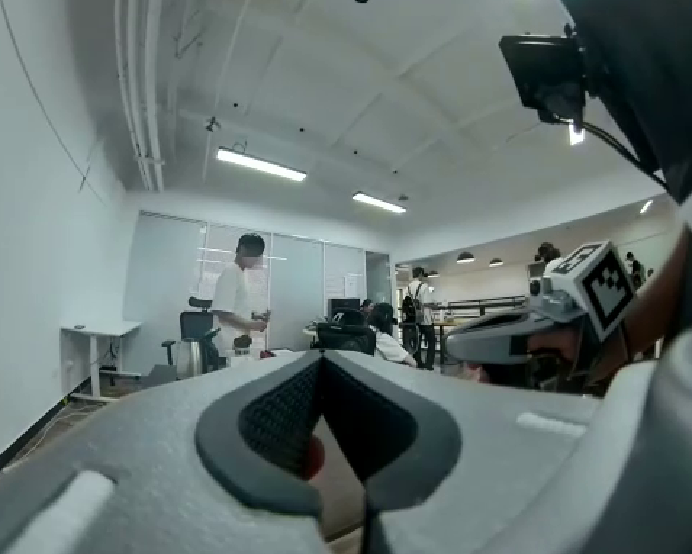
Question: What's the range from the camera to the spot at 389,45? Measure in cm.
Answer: 165.5 cm.

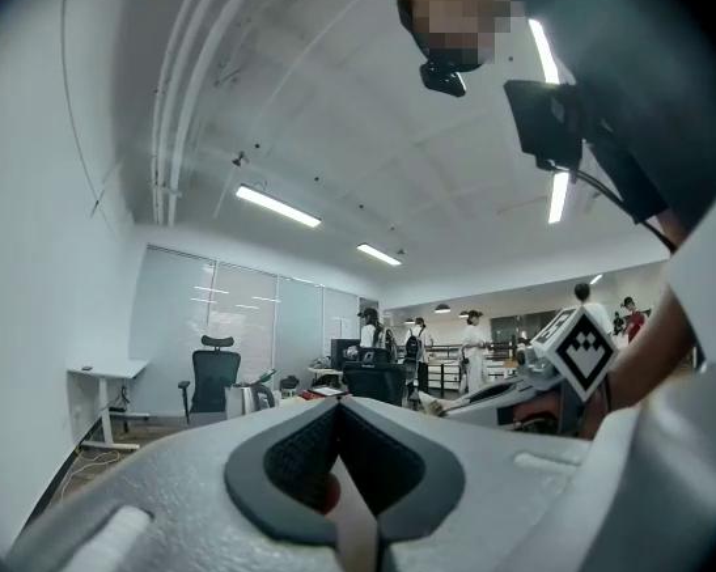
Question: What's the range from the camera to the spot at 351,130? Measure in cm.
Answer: 235.3 cm.

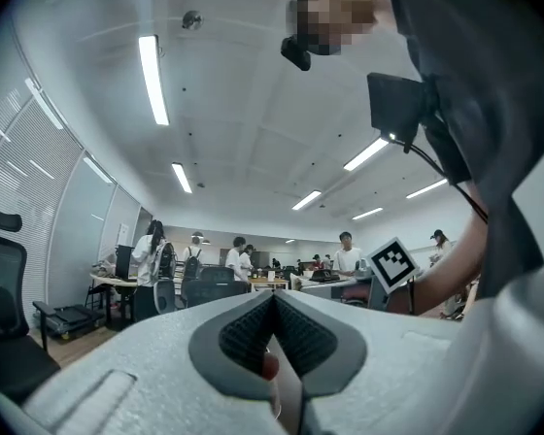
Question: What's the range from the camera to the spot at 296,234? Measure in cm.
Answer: 578.6 cm.

